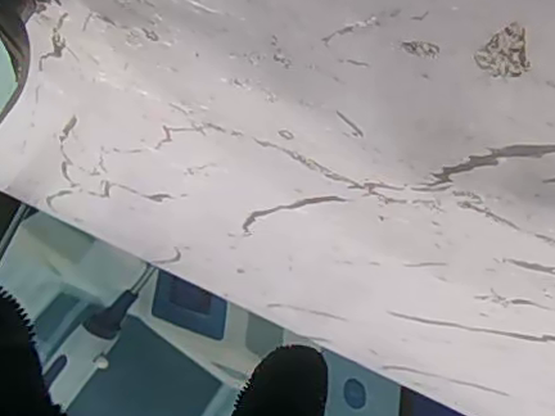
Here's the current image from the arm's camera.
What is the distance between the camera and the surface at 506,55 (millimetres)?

126

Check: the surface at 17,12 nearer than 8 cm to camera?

No.

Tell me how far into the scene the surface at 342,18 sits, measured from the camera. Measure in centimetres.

14.4

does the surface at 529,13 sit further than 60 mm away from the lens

Yes.

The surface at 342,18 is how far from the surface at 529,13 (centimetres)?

4.2

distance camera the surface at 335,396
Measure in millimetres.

689

